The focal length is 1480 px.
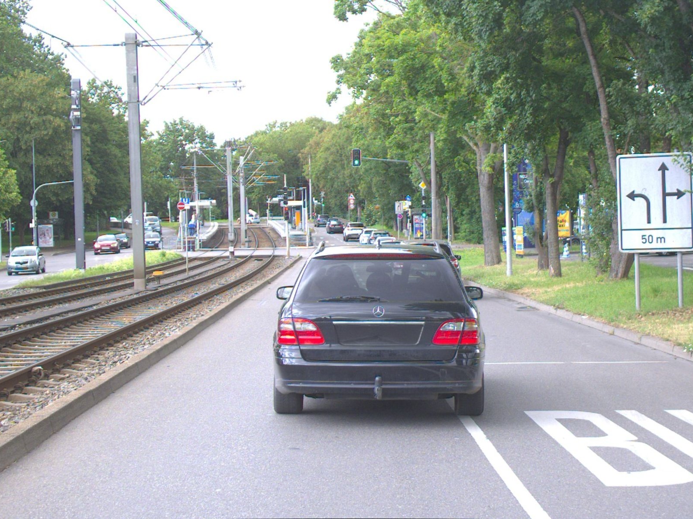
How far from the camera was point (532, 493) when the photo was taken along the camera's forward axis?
9107 mm

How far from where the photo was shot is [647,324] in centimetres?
2311

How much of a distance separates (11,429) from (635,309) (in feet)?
53.0

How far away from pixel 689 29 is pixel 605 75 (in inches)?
440

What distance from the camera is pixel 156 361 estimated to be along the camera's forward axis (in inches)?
672

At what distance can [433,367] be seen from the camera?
11.5 metres

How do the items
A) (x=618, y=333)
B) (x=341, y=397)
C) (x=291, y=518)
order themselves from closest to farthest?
1. (x=291, y=518)
2. (x=341, y=397)
3. (x=618, y=333)

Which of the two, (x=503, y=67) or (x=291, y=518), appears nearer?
(x=291, y=518)

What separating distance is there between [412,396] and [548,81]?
23844mm

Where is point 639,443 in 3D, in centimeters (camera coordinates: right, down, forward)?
(225, 140, 1138)

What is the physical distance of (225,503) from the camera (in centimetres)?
865

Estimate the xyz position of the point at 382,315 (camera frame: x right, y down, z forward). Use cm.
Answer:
(28, 44, 1159)

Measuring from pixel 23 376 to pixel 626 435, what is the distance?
24.7 ft

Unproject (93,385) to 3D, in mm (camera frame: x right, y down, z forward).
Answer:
(-2463, 1221, 14436)

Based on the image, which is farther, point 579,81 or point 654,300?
point 579,81

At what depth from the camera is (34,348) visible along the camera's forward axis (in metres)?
20.7

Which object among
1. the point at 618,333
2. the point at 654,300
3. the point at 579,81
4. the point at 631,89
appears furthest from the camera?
the point at 579,81

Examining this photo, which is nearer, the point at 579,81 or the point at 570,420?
the point at 570,420

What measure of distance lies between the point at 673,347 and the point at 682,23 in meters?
4.67

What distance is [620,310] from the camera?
26.1m

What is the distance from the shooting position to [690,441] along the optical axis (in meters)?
11.3

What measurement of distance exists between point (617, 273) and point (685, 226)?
469 inches

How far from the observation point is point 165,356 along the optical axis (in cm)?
1773
